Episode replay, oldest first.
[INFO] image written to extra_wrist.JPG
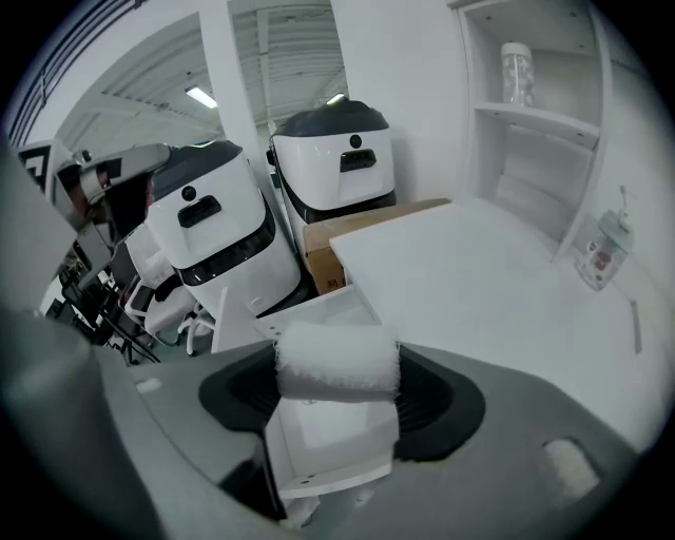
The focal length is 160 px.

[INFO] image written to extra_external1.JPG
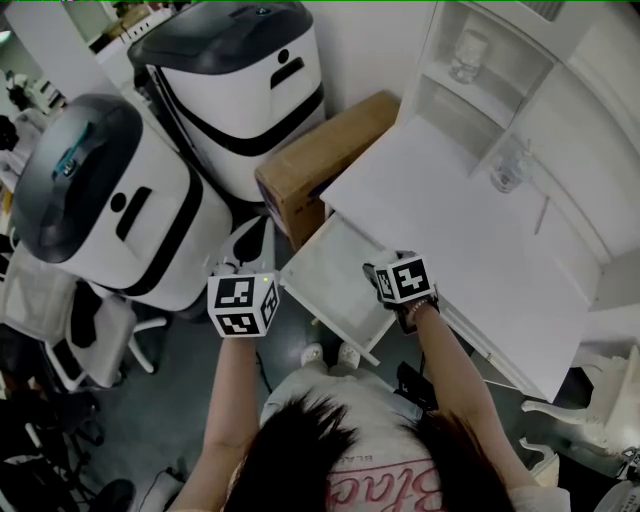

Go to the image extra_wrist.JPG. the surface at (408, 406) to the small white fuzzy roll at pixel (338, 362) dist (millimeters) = 47
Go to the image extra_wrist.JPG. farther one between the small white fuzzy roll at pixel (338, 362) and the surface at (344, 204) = surface at (344, 204)
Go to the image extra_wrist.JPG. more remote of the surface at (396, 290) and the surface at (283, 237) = surface at (283, 237)
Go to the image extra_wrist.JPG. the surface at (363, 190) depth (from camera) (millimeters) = 638
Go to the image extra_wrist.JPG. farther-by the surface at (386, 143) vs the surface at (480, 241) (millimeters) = 334
